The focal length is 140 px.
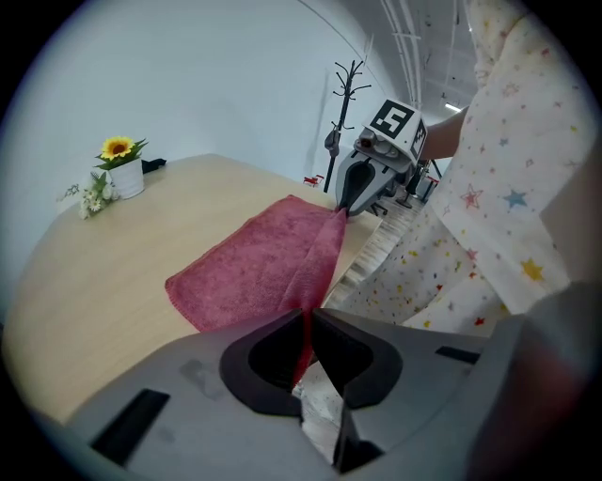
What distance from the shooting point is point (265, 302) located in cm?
13.2

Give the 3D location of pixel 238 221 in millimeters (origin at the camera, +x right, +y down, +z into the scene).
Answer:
(-106, -31, 218)

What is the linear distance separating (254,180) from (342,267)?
0.339 m

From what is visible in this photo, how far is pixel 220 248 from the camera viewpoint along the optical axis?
0.167 meters

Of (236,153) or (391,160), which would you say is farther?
(236,153)

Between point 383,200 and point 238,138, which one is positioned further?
point 383,200

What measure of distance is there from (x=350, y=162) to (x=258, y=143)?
3.366 feet

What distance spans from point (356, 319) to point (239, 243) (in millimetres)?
160

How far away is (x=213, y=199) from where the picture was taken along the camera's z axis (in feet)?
0.866

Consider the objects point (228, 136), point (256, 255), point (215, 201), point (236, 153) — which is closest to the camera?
point (256, 255)

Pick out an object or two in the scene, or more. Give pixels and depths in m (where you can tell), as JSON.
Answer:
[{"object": "coat stand", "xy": [348, 81]}, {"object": "cloth", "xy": [263, 263], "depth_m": 0.160}]

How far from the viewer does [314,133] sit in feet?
4.268

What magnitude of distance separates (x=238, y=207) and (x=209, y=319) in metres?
0.198

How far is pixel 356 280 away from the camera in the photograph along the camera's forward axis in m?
1.117

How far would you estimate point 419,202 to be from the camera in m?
3.476

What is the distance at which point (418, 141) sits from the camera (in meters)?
0.144

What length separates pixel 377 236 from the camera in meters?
1.678

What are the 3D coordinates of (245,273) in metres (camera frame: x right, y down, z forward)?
(-0.064, 0.037, 0.146)
